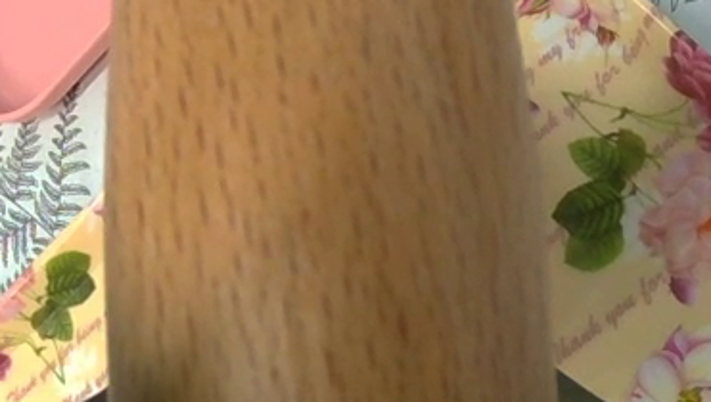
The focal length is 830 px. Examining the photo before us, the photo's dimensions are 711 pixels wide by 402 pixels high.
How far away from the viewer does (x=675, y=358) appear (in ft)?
0.65

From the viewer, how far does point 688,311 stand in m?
0.20

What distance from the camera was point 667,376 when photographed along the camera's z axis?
0.648ft

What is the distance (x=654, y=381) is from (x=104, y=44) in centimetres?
20.8

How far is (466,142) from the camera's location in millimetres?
55

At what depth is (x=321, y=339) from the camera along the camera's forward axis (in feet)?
0.16

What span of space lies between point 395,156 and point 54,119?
0.28 m

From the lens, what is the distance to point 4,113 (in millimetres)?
309

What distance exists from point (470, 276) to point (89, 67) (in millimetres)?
269

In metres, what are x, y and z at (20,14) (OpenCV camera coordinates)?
(-0.131, -0.073, 0.320)

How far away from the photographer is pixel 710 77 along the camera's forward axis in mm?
194

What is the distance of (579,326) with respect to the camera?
0.21 metres

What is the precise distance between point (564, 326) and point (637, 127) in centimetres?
5.4

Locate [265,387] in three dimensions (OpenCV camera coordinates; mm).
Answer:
(-5, 11, 49)

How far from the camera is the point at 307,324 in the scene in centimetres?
5.0

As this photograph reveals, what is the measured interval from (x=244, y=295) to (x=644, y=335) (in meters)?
0.17

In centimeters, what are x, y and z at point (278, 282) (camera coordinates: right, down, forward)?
(-0.5, 0.5, 5.0)
